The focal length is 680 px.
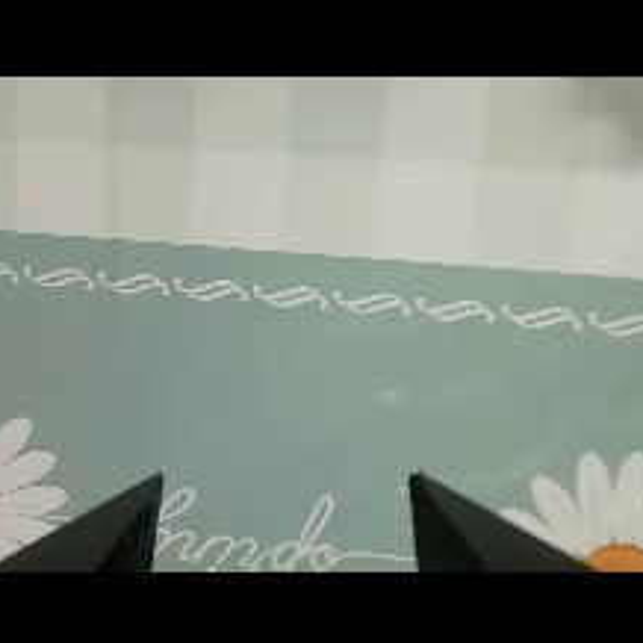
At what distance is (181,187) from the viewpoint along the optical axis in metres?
0.30

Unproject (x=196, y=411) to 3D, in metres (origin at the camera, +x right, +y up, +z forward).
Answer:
(-0.058, -0.041, 0.307)

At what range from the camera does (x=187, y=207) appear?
29.8 centimetres

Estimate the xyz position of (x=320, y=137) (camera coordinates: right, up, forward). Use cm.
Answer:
(-0.1, 7.8, 29.2)

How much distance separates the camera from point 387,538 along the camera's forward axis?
0.31 meters

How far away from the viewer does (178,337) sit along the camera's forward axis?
0.30 metres

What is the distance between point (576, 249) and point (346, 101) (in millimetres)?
114

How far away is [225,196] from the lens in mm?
297

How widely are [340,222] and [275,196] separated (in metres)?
0.03

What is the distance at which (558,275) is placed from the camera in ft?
0.96

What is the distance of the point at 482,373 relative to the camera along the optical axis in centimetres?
29.9

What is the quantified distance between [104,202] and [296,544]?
17.9cm

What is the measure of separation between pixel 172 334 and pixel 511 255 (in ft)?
0.50

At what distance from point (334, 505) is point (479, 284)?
118 millimetres

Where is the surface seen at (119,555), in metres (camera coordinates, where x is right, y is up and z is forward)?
(-0.047, -0.054, 0.151)

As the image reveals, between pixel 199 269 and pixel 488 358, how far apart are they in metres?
0.13

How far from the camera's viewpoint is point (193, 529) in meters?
0.31

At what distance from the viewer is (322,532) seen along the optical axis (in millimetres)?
308
